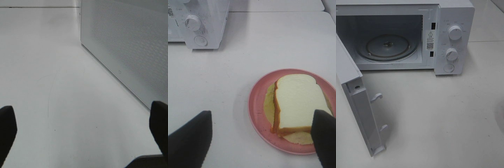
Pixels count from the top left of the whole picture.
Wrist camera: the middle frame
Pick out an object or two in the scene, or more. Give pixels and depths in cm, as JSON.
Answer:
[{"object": "sandwich", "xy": [297, 103], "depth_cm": 35.2}]

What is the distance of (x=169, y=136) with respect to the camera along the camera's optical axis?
0.282ft

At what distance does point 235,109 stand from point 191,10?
267 millimetres

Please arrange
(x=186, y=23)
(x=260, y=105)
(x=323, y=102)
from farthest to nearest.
(x=186, y=23), (x=260, y=105), (x=323, y=102)

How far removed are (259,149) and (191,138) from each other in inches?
11.21

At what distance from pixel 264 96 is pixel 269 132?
0.09 m

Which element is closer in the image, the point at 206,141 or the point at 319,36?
the point at 206,141

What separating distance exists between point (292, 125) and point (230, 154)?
0.13m

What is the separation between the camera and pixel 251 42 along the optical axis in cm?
57.0

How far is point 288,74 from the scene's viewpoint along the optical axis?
44.0 centimetres

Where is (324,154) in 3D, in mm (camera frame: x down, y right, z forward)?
(41, 42, 102)

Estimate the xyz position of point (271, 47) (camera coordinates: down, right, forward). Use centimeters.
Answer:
(-11.8, 6.3, 55.1)

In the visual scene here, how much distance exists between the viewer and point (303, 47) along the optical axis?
0.54m

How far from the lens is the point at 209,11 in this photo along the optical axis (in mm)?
438

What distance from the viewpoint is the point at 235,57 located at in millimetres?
527

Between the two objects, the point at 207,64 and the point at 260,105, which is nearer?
the point at 260,105

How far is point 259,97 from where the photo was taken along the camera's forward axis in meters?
0.41

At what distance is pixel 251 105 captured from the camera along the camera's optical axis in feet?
1.30
